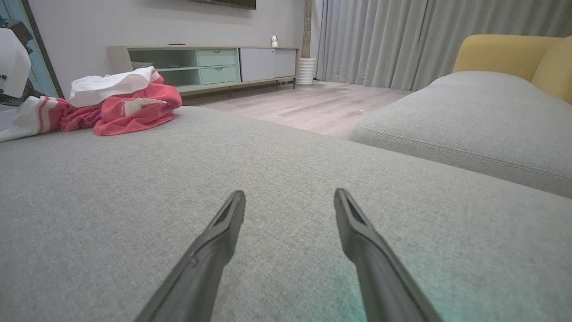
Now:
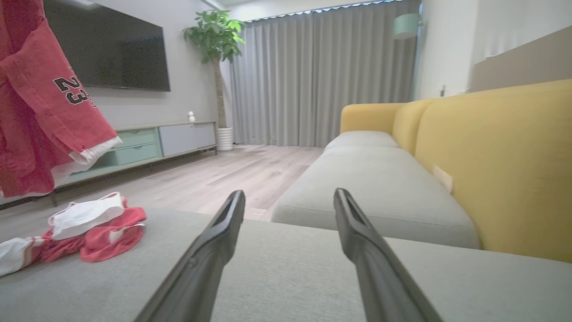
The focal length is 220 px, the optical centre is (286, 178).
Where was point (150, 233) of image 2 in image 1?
[180, 120]
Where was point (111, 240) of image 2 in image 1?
[126, 114]
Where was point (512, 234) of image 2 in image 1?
out of view
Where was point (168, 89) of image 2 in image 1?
[253, 7]
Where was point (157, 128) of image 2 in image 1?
[238, 49]
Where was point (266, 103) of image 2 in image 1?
[360, 30]
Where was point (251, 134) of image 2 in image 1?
[335, 69]
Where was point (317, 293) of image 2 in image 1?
[421, 259]
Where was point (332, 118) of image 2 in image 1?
[443, 55]
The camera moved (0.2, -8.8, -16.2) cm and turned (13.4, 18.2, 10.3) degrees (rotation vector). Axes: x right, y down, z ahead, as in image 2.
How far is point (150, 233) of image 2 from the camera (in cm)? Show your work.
Match in image 1: (180, 120)
Lens distortion: small
With the camera's turn undone = (180, 120) rotated by (-13.4, -18.2, -10.3) degrees = (73, 196)
Parallax in x = 73 − 150 = -77 px
Pixels from centre = 73 − 286 = -213 px
Depth = (focal length × move right − pixels from centre × move ahead) / parallax = (220 × 0.2 − (-213) × (-16.2)) / (-77) = (44 − 3450.6) / (-77) = -3406.6 / (-77) = 44.2 cm
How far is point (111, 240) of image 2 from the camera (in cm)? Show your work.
Match in image 1: (126, 114)
Lens distortion: small
With the camera's turn undone = (126, 114) rotated by (-13.4, -18.2, -10.3) degrees = (-19, 201)
Parallax in x = -19 − 111 = -130 px
Pixels from centre = -19 − 286 = -305 px
Depth = (focal length × move right − pixels from centre × move ahead) / parallax = (220 × 0.2 − (-305) × (-16.2)) / (-130) = (44 − 4941) / (-130) = -4897 / (-130) = 37.7 cm
